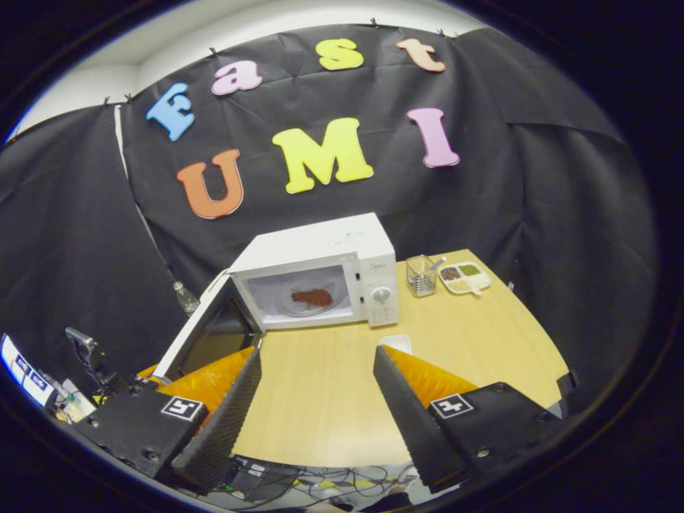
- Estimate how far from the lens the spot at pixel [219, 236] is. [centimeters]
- 94.1 centimeters.
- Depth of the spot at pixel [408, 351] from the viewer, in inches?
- 18.7 inches.
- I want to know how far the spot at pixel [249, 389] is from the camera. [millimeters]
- 103 millimeters.
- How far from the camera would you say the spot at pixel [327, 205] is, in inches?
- 36.5 inches.
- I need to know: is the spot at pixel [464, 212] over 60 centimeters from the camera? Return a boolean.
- True
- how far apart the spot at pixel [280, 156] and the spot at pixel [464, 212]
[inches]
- 32.8 inches.
